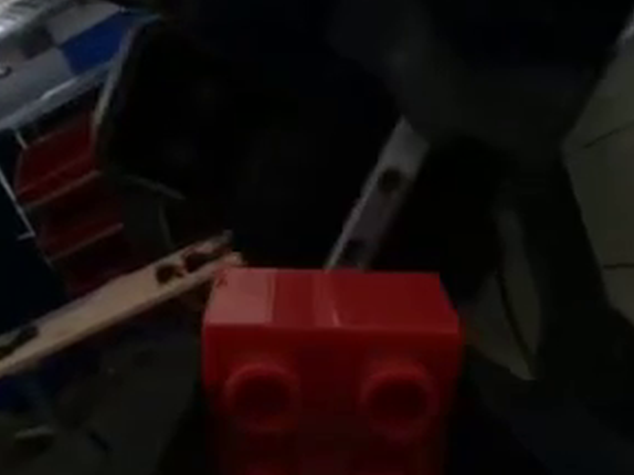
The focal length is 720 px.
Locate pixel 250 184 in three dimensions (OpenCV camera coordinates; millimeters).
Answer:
(-19, -15, 198)

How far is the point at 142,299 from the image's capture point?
267.0 cm

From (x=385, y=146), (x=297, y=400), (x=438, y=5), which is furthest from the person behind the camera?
(x=385, y=146)

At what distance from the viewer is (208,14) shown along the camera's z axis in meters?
0.19

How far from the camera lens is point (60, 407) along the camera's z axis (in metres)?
3.28

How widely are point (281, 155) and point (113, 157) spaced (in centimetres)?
4.7

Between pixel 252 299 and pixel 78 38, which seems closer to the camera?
pixel 252 299

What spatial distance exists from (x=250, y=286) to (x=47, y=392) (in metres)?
3.45

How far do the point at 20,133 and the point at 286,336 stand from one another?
4.51 m

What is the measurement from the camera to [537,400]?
0.276 feet

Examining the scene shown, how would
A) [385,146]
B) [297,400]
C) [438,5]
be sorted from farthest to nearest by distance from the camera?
[385,146] → [438,5] → [297,400]

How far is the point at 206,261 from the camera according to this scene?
108.80 inches

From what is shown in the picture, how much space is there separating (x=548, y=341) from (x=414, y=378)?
0.46 metres

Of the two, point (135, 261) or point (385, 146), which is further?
point (135, 261)

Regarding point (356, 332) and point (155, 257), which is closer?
point (356, 332)

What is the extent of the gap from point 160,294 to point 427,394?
8.601 feet

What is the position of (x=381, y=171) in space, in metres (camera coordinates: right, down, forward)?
(0.016, -0.016, 0.181)

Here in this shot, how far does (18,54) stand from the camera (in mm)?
4571

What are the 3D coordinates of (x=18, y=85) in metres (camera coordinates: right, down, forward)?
(-1.885, -0.960, 4.402)

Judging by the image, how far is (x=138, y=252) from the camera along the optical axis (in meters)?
3.72

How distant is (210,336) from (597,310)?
0.47 metres

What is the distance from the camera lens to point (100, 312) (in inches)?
110.21

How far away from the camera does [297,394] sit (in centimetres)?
8.1
